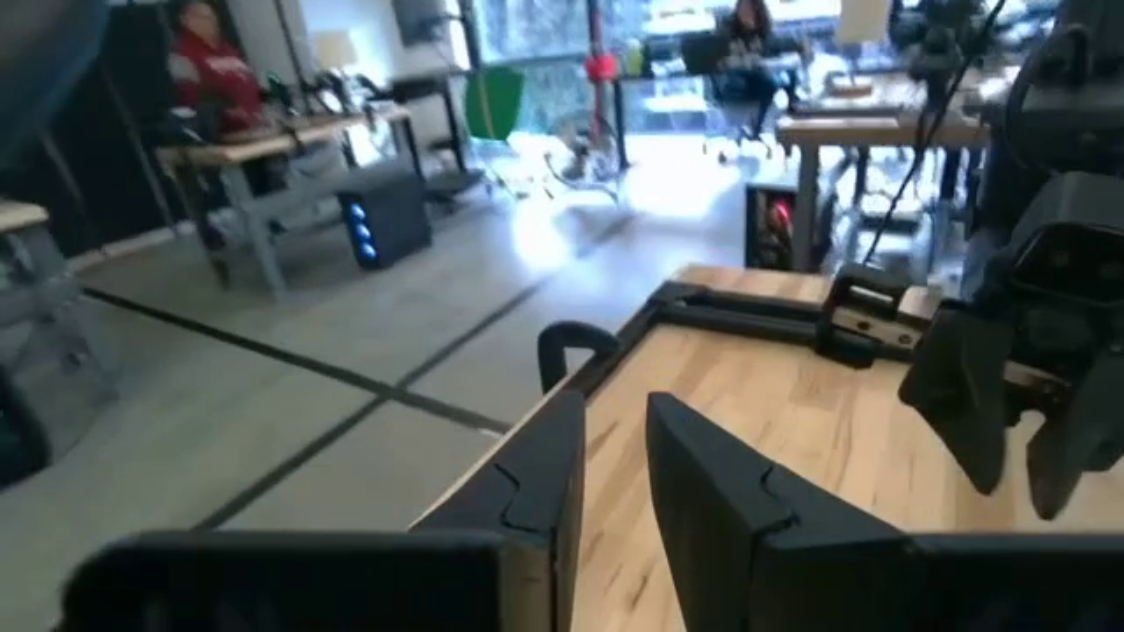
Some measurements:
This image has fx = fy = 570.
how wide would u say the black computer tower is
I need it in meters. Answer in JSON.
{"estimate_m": 0.514}

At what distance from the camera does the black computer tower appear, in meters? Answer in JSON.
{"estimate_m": 3.346}

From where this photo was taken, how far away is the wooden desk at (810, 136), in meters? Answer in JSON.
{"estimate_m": 1.621}

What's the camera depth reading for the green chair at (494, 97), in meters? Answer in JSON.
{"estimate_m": 4.658}

